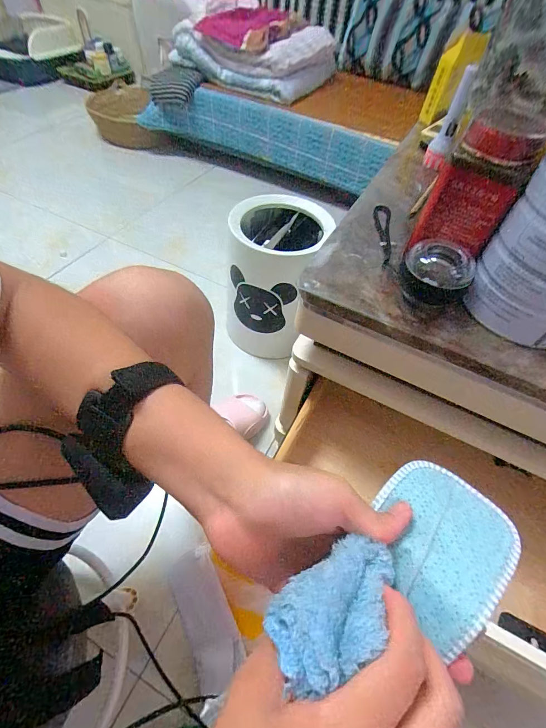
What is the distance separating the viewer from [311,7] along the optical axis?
147.9cm

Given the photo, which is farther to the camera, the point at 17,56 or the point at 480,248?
the point at 17,56

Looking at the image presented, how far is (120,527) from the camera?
550mm

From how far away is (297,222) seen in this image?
77.0 cm

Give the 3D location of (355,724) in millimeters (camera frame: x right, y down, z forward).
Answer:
(31, 137, 131)

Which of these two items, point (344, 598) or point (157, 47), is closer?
point (344, 598)

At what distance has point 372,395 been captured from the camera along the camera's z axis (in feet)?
1.544

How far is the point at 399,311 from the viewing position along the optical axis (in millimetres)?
367

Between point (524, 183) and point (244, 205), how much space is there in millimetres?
550

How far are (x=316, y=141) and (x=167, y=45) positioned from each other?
72.6 centimetres

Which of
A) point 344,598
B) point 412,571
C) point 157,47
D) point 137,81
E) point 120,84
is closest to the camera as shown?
point 344,598

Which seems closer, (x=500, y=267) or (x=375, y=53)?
(x=500, y=267)

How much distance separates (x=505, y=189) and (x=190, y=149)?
1.501m

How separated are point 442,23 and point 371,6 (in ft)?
0.911

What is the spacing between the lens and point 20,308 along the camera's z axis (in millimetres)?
240

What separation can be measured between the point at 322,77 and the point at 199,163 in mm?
555

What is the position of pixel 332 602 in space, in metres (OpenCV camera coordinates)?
(0.028, 0.110, 0.161)

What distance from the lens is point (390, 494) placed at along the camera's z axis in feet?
0.720

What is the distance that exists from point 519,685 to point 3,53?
2.762m

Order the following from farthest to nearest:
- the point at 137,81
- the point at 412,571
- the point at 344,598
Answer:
the point at 137,81 → the point at 412,571 → the point at 344,598

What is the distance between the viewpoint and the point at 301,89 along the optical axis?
1.189 meters

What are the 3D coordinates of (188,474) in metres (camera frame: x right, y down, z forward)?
(-0.051, 0.066, 0.207)

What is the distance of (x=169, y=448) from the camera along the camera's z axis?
210 millimetres
